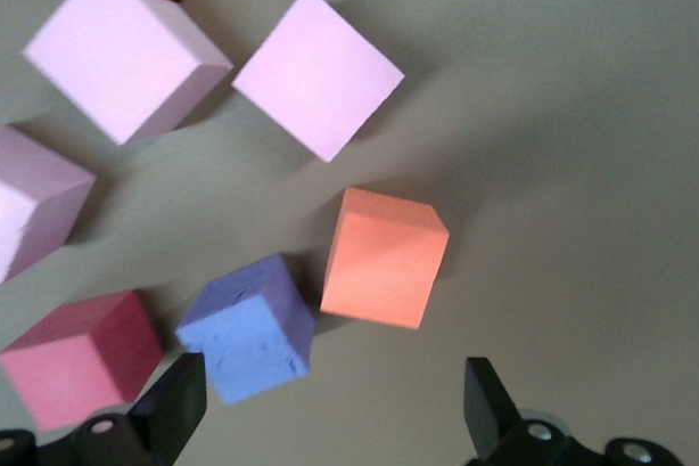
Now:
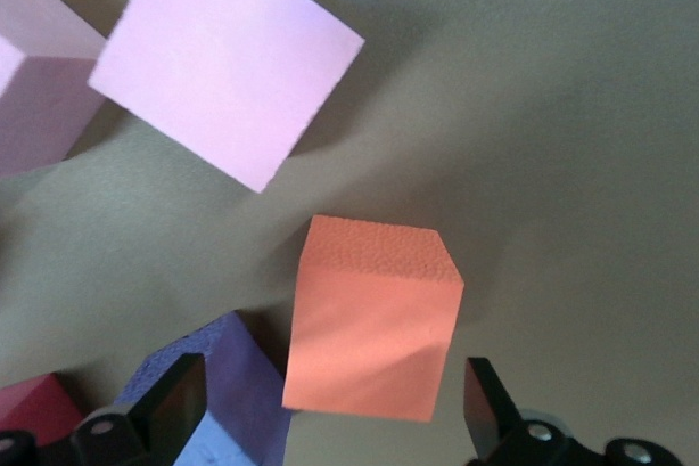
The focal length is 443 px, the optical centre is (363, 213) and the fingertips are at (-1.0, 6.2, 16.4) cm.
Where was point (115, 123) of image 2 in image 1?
[216, 108]
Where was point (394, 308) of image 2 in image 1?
[402, 248]
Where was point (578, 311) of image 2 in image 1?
[526, 274]
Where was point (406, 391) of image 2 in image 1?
[404, 306]
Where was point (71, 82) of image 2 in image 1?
[207, 79]
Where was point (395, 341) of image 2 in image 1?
[401, 270]
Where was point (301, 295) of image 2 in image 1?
[344, 233]
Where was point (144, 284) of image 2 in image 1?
[214, 226]
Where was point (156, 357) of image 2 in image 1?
[217, 282]
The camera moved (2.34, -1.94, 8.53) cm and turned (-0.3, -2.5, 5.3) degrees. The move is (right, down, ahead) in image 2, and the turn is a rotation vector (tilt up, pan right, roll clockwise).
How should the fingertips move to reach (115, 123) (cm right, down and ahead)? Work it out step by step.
Same point in image 1: (216, 108)
Lens distortion: small
Corrected for the turn = (216, 108) rotated by (0.3, 2.5, -5.3) degrees = (228, 120)
Shift in x = 228 - 115 = 113 px
Pixels from centre = 228 - 363 = -135 px
Depth = (focal length * move right - pixels from centre * move ahead) / shift = (443 * 2.34 - (-135) * 8.53) / 113 = (1036.62 - (-1151.55)) / 113 = 2188.17 / 113 = 19.4 cm
Right of the camera: about -11.0 cm
Down from the camera: about -4.0 cm
Offset = (right, down, depth) - fingertips = (-11.0, -4.0, 19.4) - (-1.0, 6.2, 16.4) = (-10.0, -10.2, 3.0) cm
Between the fingers? no
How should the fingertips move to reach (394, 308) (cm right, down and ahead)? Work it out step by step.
Same point in image 1: (402, 248)
Lens distortion: small
Corrected for the turn = (402, 248) rotated by (0.3, 2.5, -5.3) degrees = (425, 241)
Shift in y = 241 - 308 = -67 px
Pixels from centre = 241 - 213 = 28 px
Depth = (focal length * move down - pixels from centre * move ahead) / shift = (443 * (-1.94) - 28 * 8.53) / (-67) = (-859.42 - 238.84) / (-67) = -1098.26 / (-67) = 16.4 cm
Right of the camera = (x - centre x) * depth / focal length = (394 - 363) * 16.4 / 443 = 1.1 cm
Down from the camera = (y - centre y) * depth / focal length = (308 - 213) * 16.4 / 443 = 3.5 cm
Offset = (right, down, depth) - fingertips = (1.1, 3.5, 16.4) - (-1.0, 6.2, 16.4) = (2.1, -2.7, 0.0) cm
Between the fingers? no
